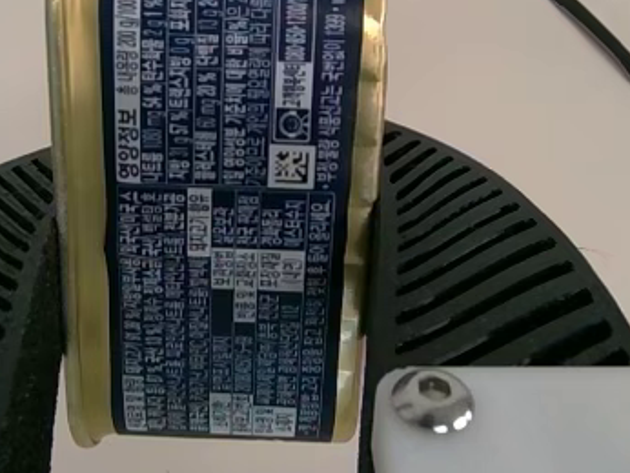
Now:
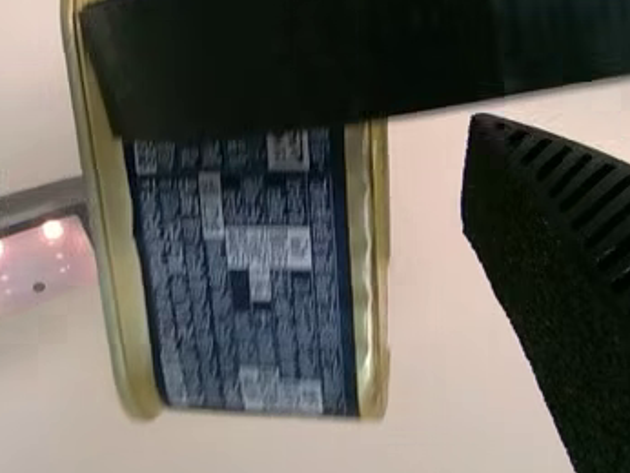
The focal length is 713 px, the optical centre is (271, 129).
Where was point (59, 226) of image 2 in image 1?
hidden
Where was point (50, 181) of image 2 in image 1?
hidden
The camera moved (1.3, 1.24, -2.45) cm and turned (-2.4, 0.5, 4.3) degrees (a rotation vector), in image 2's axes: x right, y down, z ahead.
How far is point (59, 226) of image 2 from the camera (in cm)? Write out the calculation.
Match in image 1: hidden, so can't triangulate
Depth by eye ≈ 28.1 cm
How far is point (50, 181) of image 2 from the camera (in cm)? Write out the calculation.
Match in image 1: hidden, so can't triangulate
Depth by eye ≈ 29.3 cm
